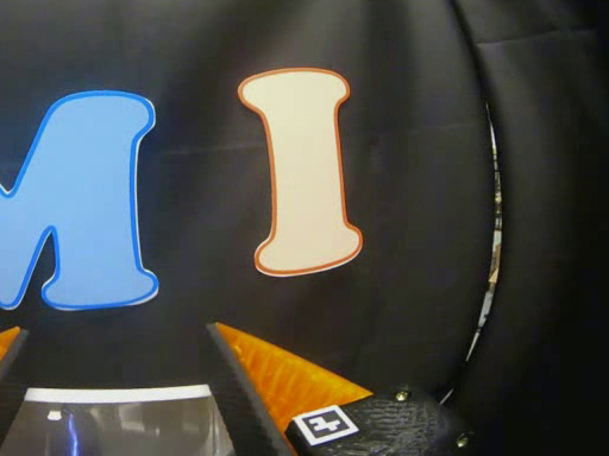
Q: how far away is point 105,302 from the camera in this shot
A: Around 37.8 cm.
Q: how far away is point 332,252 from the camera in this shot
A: Around 52.8 cm.
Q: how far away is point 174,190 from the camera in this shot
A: Around 40.1 cm.
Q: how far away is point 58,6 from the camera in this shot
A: Around 29.2 cm.
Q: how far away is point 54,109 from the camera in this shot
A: Around 30.9 cm.
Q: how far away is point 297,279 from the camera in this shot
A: Around 50.7 cm.
